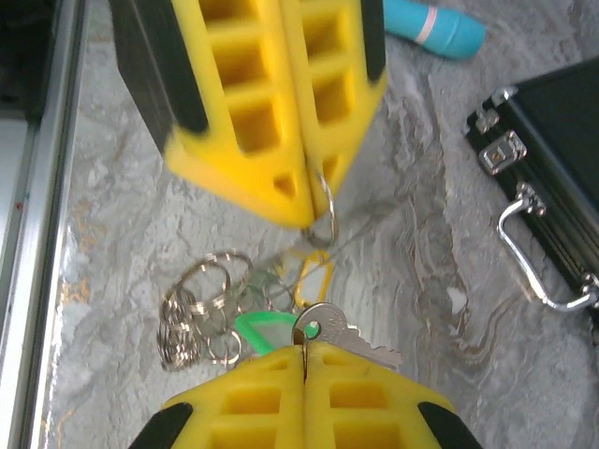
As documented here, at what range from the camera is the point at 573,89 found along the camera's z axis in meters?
0.354

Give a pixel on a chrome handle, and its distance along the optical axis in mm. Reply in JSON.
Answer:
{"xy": [519, 254], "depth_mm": 328}

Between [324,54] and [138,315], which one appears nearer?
[324,54]

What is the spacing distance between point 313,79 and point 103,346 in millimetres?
214

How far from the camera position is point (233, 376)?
0.074m

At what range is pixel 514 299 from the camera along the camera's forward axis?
0.317 meters

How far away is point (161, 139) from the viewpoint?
83 mm

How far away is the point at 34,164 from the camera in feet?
0.819

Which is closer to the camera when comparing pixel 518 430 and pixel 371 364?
pixel 371 364

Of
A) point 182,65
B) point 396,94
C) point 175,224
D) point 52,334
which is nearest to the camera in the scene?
point 182,65

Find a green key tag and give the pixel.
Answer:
[260,327]

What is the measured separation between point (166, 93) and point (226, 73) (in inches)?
0.59

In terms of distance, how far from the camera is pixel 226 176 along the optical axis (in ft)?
0.240

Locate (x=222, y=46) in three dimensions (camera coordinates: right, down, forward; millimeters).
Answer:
(-14, -32, 64)

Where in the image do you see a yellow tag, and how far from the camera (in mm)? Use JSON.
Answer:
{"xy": [314, 279], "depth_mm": 273}

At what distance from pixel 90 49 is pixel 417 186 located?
0.303 m

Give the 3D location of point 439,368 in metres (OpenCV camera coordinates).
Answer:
(0.104, 0.108, 0.273)

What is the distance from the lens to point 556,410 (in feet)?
0.943

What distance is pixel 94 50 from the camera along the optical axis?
0.296 meters

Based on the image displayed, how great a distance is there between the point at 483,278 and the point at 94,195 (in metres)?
0.317

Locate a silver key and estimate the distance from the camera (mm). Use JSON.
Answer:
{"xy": [347, 339], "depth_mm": 98}
